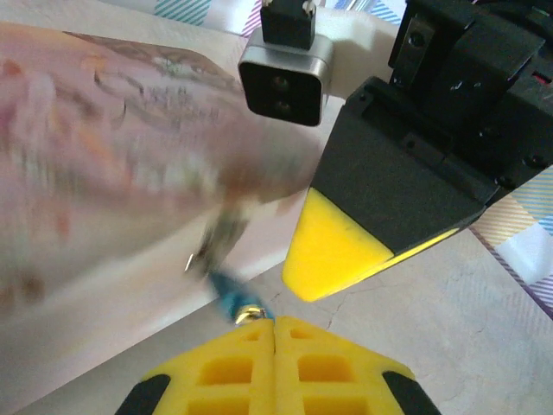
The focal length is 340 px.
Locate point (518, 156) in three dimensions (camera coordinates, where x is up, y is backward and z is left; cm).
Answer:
(1.6, -10.3, -7.6)

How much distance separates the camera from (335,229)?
0.354ft

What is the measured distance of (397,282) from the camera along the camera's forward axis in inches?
15.18

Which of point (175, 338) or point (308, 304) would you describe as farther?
point (308, 304)

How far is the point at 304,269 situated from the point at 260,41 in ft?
0.339

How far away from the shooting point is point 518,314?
50.1cm

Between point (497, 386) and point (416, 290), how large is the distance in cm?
12.5

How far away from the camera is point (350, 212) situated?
0.348 feet

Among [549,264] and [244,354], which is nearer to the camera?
[244,354]

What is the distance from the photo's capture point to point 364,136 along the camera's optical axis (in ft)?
0.376

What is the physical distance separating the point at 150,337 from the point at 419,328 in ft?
0.904

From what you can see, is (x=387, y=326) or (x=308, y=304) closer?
(x=308, y=304)

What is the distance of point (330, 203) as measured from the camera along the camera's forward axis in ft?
0.354

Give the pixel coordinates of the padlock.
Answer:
[228, 296]

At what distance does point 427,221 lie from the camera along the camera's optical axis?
0.334 ft

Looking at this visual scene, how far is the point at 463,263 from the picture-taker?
20.05 inches

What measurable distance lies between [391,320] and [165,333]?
0.228 metres

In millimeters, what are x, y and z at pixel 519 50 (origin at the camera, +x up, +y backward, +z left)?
(44, -93, -69)
